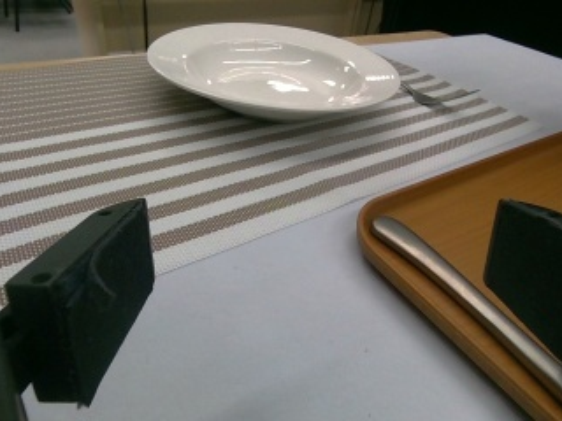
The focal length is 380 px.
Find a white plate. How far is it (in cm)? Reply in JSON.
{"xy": [283, 74], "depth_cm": 37.8}
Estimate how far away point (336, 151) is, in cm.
28.4
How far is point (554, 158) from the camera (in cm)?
30.6
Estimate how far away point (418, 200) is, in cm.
23.8
